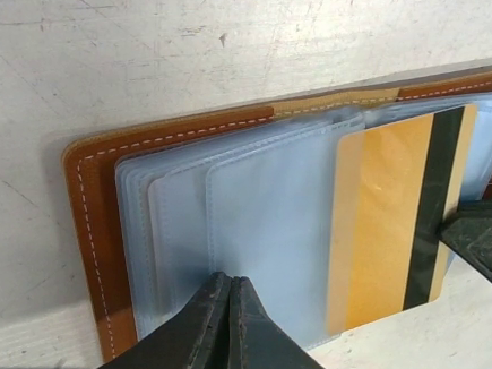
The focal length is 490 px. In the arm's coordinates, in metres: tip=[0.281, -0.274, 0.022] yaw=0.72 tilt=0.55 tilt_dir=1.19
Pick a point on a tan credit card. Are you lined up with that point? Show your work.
Tan credit card: at (399, 160)
Where the gripper would land: (208, 256)
Error right in the image ≈ 0.062 m
Error up in the image ≈ 0.027 m
Image right, in the arm's axes = (cos(yaw), sin(yaw)) = (cos(0.72), sin(0.72)) = (0.752, 0.659)
Image up, in the arm's axes = (-sin(yaw), cos(yaw)) = (-0.659, 0.752)
Move = error right * image right + error up * image up = 0.062 * (0.752, 0.659) + 0.027 * (-0.659, 0.752) = (0.029, 0.061) m
New position = tip + move = (0.281, -0.274) + (0.029, 0.061) = (0.310, -0.213) m
Distance to move = sqrt(0.029^2 + 0.061^2) = 0.068 m
Lined up (within 0.02 m)? 0.068 >= 0.02, so no
